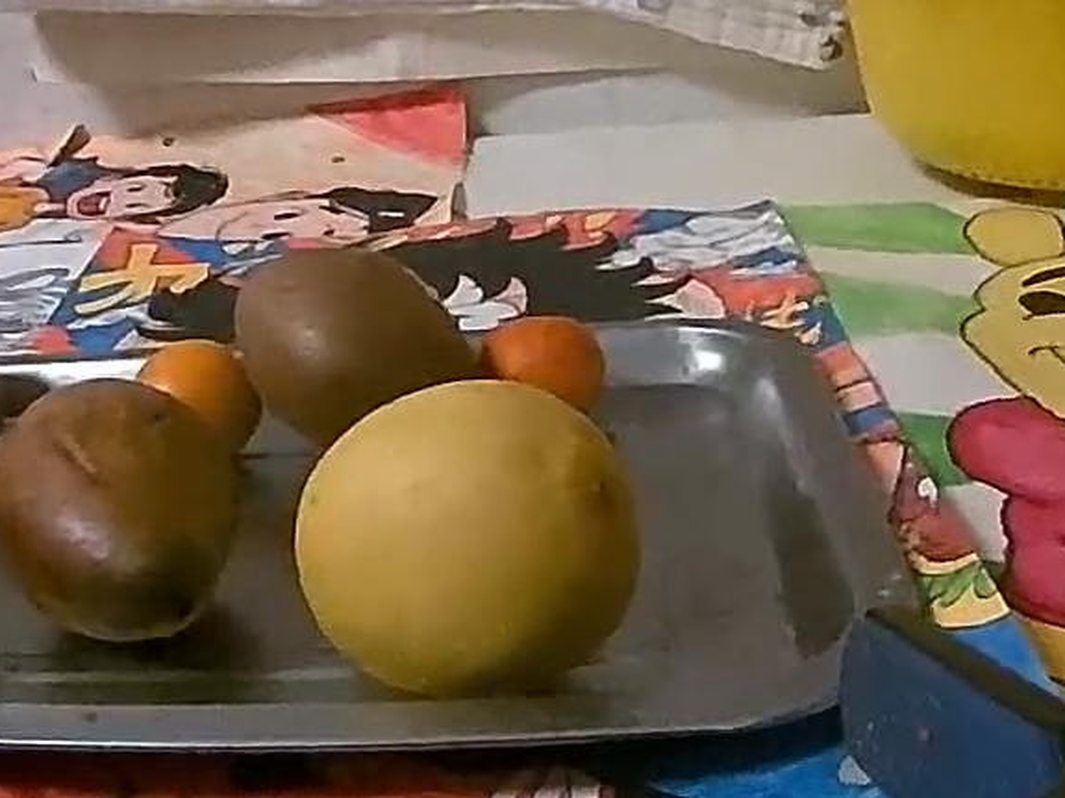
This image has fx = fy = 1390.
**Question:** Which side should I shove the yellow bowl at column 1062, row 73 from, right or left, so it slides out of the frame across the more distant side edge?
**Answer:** right

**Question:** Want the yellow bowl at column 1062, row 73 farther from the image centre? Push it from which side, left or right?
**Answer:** left

